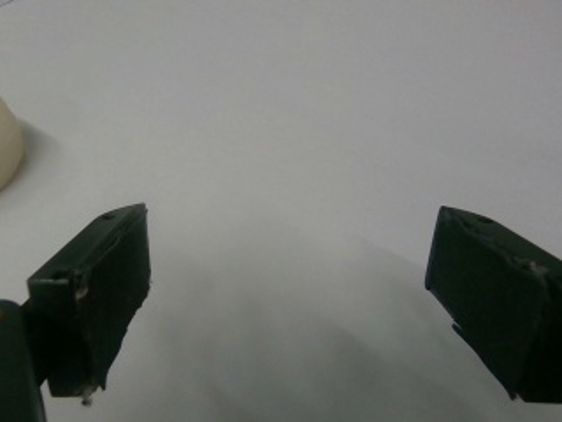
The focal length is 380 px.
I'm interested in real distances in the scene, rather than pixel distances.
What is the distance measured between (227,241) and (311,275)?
35 millimetres

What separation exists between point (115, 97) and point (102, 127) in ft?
0.09

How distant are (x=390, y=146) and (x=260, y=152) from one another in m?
0.06

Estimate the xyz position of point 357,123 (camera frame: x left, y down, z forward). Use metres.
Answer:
(-0.039, -0.045, 0.202)

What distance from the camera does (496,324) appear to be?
7.8cm

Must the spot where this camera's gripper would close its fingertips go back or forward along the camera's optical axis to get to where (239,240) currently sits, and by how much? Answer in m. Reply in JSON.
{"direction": "forward", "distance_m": 0.037}

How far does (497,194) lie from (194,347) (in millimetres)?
142

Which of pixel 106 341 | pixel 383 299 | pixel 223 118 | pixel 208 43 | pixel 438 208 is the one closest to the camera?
pixel 106 341

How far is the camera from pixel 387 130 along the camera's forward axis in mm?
199

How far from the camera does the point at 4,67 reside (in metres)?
0.23

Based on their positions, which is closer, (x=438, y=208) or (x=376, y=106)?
(x=438, y=208)

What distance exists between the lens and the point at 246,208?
0.525 ft

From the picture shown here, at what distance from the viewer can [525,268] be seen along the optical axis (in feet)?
0.23

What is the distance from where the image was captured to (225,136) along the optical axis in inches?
7.52

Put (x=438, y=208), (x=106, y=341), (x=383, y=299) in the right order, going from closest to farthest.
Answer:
(x=106, y=341) → (x=383, y=299) → (x=438, y=208)

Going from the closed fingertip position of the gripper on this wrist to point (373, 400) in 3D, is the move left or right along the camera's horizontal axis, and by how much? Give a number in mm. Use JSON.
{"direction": "right", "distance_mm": 27}

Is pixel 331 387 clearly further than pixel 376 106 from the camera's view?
No

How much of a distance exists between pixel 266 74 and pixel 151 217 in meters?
0.12

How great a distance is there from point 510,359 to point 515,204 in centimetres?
11.3

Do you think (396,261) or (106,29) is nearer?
(396,261)

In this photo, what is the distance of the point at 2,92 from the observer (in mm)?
210

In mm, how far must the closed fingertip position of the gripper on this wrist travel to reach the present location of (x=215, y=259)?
41

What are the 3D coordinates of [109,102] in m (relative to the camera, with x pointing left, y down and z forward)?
(0.096, -0.061, 0.206)

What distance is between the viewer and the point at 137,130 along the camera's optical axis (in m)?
0.19

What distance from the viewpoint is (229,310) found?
0.425ft

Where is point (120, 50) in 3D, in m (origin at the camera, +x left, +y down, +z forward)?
(0.108, -0.108, 0.246)

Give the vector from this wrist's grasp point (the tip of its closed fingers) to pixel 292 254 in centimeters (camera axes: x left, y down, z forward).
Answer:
(-0.4, 1.0, 3.4)
